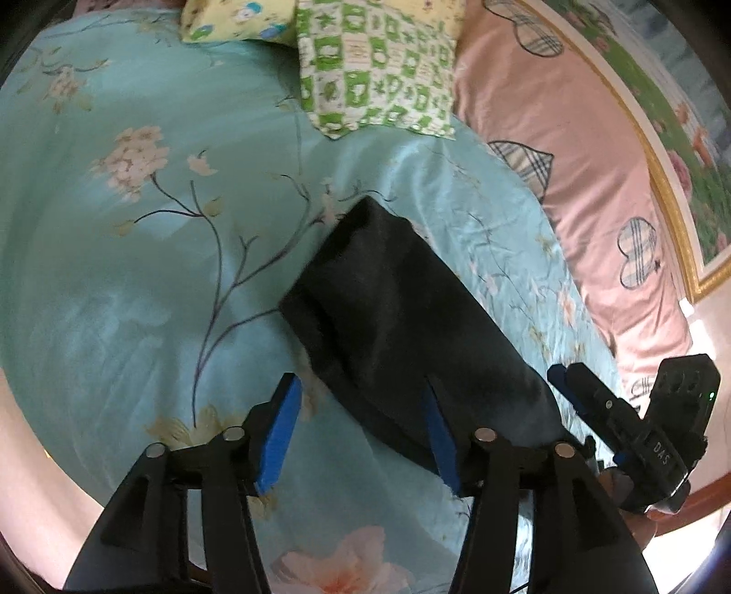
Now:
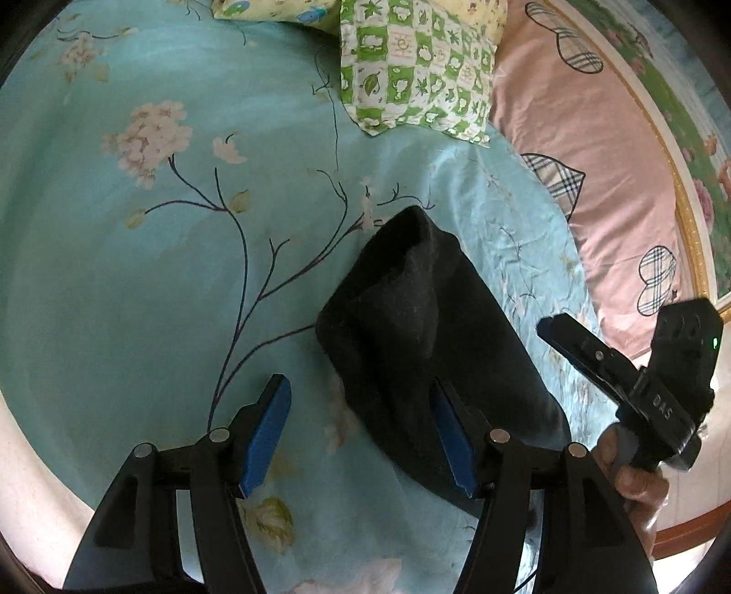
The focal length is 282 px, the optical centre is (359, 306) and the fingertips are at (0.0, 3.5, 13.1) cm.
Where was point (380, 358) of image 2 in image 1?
[339, 329]
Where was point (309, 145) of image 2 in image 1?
[274, 152]
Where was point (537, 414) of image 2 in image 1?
[516, 385]
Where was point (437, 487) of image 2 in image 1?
[411, 454]
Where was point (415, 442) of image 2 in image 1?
[381, 408]
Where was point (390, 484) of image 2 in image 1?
[363, 449]
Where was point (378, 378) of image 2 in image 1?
[340, 348]
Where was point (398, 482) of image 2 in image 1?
[370, 447]
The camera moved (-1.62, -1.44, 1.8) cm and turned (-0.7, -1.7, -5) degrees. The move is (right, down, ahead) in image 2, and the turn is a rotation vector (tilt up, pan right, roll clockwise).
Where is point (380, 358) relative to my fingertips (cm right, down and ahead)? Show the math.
Same point in image 1: (339, 329)
Lens distortion: small
Corrected for the turn = (339, 329) rotated by (0.7, 1.7, 5) degrees = (346, 324)
Disparity in x = 346 - 380 = -34 px
Pixels from centre = 346 - 359 = -13 px
Depth = (focal length * move right - pixels from centre * move ahead) / disparity = (282 * (-1.62) - (-13) * 1.8) / (-34) = (-456.84 - (-23.4)) / (-34) = -433.44 / (-34) = 12.7 cm
Right of the camera = (x - centre x) * depth / focal length = (380 - 359) * 12.7 / 282 = 0.9 cm
Down from the camera = (y - centre y) * depth / focal length = (358 - 306) * 12.7 / 282 = 2.3 cm
From the fingertips = (right, down, depth) - fingertips = (0.9, 2.3, 12.7) - (0.0, 3.5, 13.1) = (0.9, -1.2, -0.4) cm
Between the fingers? maybe
